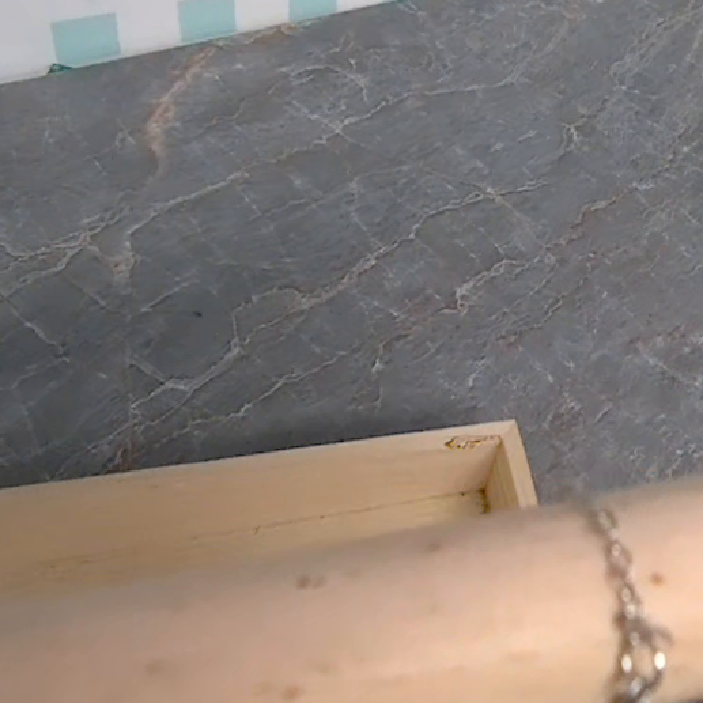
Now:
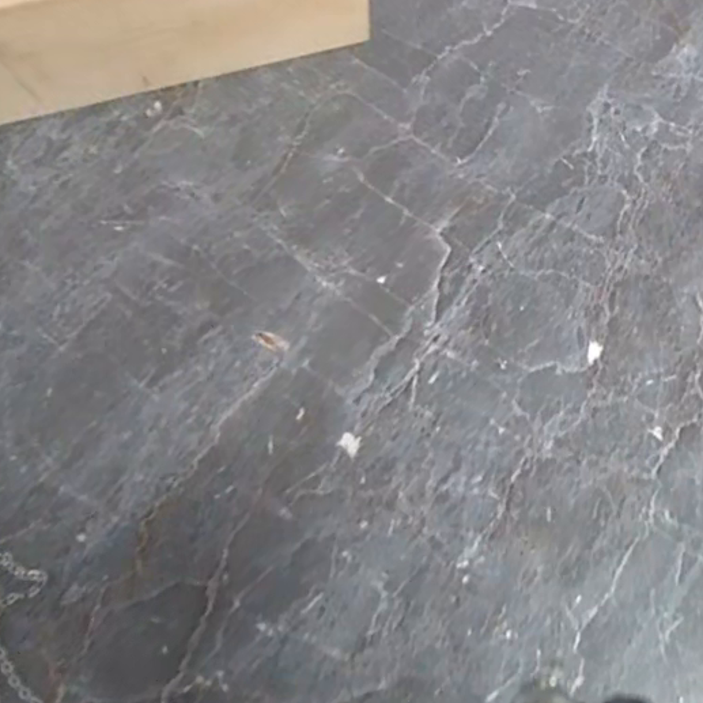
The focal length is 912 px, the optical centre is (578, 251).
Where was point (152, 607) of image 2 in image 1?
out of view
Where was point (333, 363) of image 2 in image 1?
out of view
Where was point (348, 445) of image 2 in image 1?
out of view
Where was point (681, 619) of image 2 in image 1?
out of view
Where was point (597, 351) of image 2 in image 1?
out of view
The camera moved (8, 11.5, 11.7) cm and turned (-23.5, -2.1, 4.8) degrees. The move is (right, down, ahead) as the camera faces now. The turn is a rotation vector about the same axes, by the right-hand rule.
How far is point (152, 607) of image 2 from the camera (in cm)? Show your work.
In image 1: out of view, so can't triangulate
Depth: about 16.4 cm
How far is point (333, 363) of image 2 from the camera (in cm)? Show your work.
In image 1: out of view, so can't triangulate
Depth: about 18.3 cm
